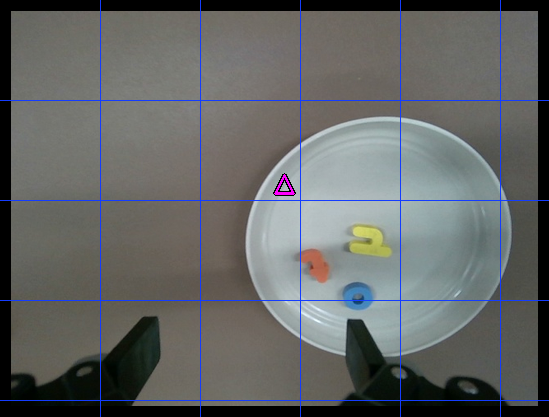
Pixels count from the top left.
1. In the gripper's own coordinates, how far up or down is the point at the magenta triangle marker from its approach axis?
up by 69 mm
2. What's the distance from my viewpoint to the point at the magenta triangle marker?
around 251 mm
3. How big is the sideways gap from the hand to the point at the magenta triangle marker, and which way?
right by 17 mm
